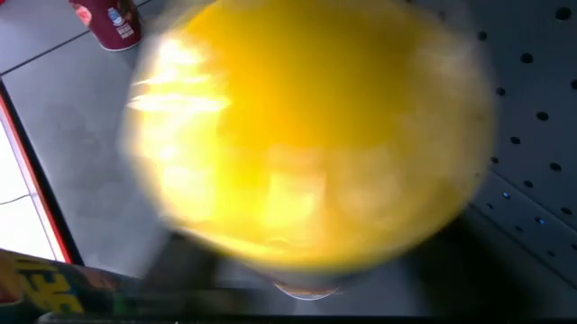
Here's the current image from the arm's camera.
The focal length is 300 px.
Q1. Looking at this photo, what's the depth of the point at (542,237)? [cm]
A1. 21.0 centimeters

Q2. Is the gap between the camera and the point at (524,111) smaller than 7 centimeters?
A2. No

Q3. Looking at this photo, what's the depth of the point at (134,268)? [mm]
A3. 243 millimeters

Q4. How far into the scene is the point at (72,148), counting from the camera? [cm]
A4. 31.1 centimeters

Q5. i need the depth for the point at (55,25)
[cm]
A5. 42.9 centimeters

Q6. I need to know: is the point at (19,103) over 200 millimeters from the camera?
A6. Yes

